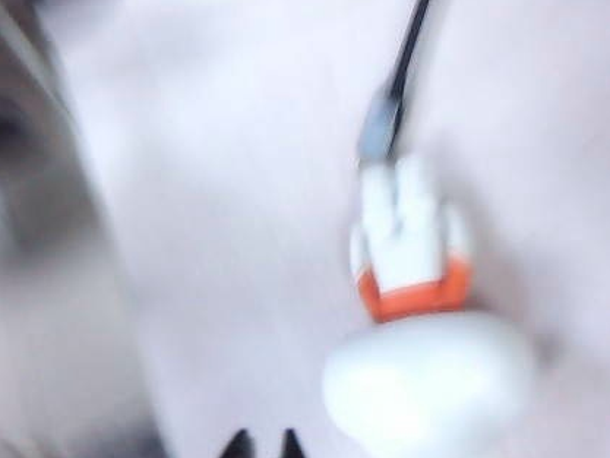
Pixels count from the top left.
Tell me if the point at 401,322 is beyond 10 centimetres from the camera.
yes
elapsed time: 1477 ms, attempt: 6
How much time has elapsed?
The elapsed time is 1477 ms.
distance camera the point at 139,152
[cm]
Somewhere near 26.8 centimetres.
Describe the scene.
A blurry view shows a white figure with an orange band lying on a pale surface, its large rounded head toward the bottom of the photo. A dark cable with a grey end runs down from the top to the figure's legs. Two dark tips poke in at the bottom edge, and a blurred greyish area fills the left side.
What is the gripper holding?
The gripper doesn't appear to be holding anything.
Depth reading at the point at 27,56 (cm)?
Maybe 30.8 centimetres.
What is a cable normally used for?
A cable is normally used to carry power or data between devices.
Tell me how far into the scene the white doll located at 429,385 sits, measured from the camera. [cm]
It's roughly 17.6 centimetres from the lens.
